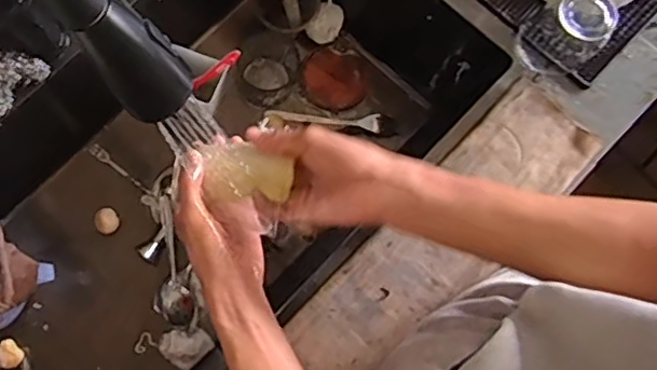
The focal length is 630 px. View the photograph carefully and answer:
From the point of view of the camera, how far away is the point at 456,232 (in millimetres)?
543

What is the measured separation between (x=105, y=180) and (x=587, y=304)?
2.087 feet

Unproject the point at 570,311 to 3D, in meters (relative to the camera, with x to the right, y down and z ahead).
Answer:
(0.150, 0.079, 0.450)

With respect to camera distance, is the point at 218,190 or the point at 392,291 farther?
the point at 392,291

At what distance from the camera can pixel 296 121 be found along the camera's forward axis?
90.1 cm

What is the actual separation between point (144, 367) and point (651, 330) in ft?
2.068

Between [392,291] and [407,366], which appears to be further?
[392,291]

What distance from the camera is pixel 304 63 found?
0.903 meters

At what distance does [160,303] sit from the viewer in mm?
838

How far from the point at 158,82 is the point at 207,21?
0.646 meters

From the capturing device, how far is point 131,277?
33.10 inches

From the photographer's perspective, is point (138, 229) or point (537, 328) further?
point (138, 229)

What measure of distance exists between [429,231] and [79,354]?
0.525 m

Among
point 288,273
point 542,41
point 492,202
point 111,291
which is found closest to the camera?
point 492,202

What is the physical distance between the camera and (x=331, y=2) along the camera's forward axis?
893 mm

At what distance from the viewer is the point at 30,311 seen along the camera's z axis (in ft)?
2.661

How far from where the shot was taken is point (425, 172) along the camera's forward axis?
1.813 feet

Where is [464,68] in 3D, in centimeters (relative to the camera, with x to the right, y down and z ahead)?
(16.4, -14.8, 81.8)

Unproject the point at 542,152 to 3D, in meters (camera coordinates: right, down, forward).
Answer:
(0.221, -0.038, 0.721)

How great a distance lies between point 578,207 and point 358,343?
0.244 meters

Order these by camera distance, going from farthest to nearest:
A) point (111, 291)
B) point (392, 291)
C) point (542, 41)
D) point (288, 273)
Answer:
1. point (288, 273)
2. point (111, 291)
3. point (542, 41)
4. point (392, 291)

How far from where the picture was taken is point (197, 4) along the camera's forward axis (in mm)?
982

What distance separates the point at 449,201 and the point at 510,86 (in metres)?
0.243
